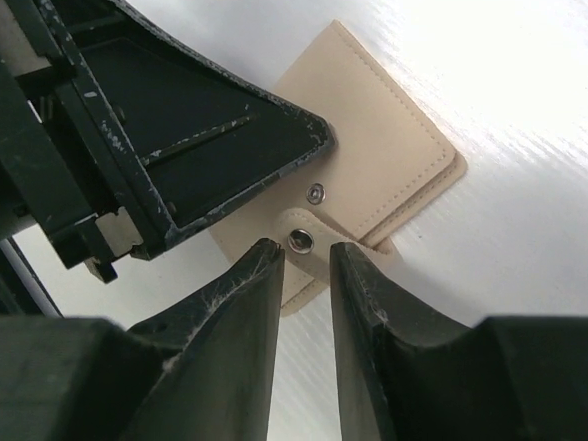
Is the tan wallet @ (357,193) less than 3 cm from the gripper's fingertips? Write 1 for yes and 0 for no. -> 0
How much approach distance remains between the fingertips and the metal snap @ (301,243)? Reply in plain English. -> Only counting the approach direction, the metal snap @ (301,243) is forward of the fingertip plane by 1.7 cm.
